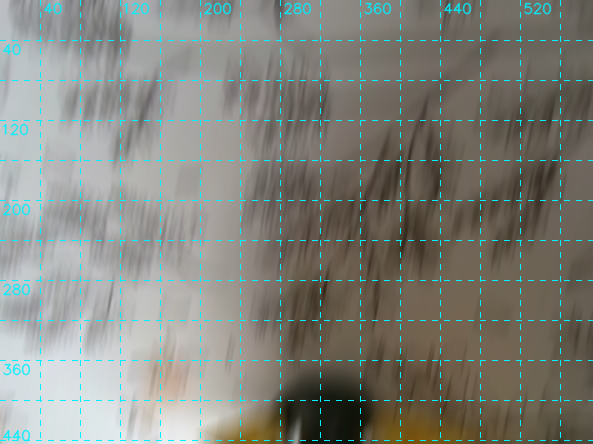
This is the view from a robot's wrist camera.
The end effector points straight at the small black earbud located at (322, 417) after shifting 1 mm to the left and 7 mm up.
